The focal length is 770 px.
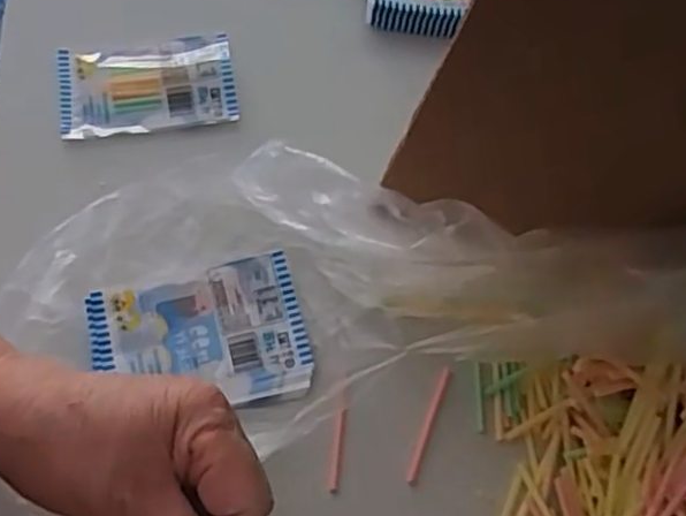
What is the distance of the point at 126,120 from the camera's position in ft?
1.449

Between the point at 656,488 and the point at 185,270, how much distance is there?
25.1 cm

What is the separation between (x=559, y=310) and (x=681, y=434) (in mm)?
86

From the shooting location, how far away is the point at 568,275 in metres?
0.339

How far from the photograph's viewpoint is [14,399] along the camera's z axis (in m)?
0.280

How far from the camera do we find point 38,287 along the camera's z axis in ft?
1.275

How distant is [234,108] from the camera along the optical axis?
17.92 inches

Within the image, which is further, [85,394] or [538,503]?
[538,503]

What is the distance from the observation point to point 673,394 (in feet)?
1.171

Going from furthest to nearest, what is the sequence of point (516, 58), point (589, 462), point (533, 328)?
point (589, 462) → point (533, 328) → point (516, 58)

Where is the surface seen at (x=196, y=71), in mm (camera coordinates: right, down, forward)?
(-89, -112, 453)

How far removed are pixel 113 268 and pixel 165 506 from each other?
16.2 centimetres

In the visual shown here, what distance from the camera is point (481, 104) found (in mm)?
302

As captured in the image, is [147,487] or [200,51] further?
[200,51]

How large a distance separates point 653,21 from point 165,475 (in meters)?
0.238

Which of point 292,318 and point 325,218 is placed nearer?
point 325,218

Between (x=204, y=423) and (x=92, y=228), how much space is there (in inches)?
6.66

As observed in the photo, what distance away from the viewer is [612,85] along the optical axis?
290 mm

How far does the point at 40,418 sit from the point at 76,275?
133 millimetres

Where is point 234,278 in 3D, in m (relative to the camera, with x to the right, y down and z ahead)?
(-0.059, 0.011, 0.411)

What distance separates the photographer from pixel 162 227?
425mm

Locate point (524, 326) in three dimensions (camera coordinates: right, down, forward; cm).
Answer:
(8.1, 3.0, 35.0)

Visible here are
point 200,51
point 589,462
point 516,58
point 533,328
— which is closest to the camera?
point 516,58
